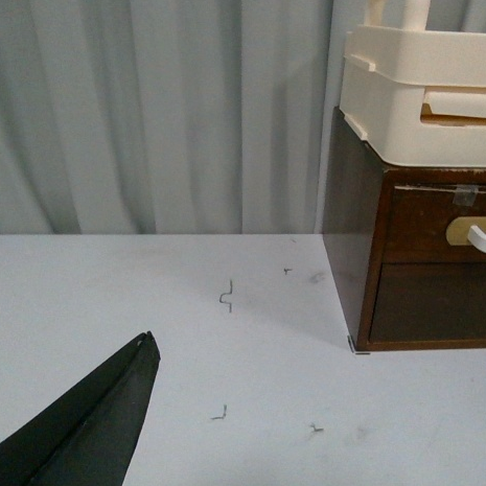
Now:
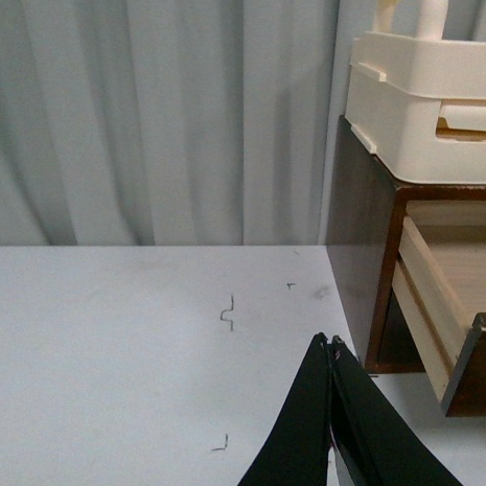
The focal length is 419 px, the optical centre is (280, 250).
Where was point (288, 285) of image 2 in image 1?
[285, 271]
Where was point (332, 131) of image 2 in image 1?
[328, 122]
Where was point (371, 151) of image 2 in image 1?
[362, 138]
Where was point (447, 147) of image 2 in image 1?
[432, 132]
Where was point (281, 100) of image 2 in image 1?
[278, 93]
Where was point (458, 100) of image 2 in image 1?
[441, 87]
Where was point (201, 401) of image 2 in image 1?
[200, 376]
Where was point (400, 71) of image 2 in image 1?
[388, 61]
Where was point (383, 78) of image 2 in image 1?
[372, 68]
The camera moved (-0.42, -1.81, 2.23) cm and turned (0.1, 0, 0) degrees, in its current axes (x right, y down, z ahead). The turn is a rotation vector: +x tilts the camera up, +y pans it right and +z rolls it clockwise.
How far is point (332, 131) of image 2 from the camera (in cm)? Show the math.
In image 1: (328, 122)
Lens distortion: small
Without the rotation = (328, 122) rotated by (-0.1, 0, 0) degrees = (328, 123)
Shift in y = 123 - 131 = -8 px, too small to triangulate
Depth ≈ 57.8 cm
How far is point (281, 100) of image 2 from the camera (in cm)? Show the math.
In image 1: (278, 93)
Lens distortion: small
Without the rotation = (278, 93) rotated by (-0.1, 0, 0) degrees = (278, 94)
Shift in y = 94 - 100 = -6 px, too small to triangulate
Depth ≈ 55.8 cm
